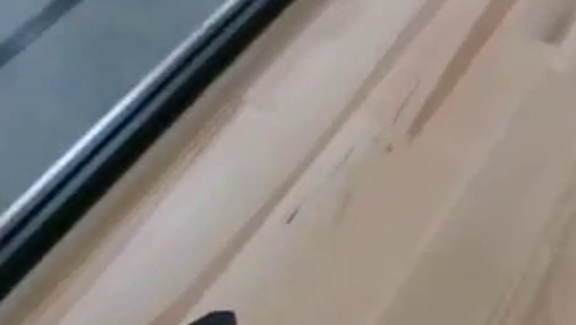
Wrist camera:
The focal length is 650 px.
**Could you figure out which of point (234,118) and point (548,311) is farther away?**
point (234,118)

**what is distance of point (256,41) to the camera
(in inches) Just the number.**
18.5

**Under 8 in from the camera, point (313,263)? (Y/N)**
N

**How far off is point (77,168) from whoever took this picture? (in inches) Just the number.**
15.8

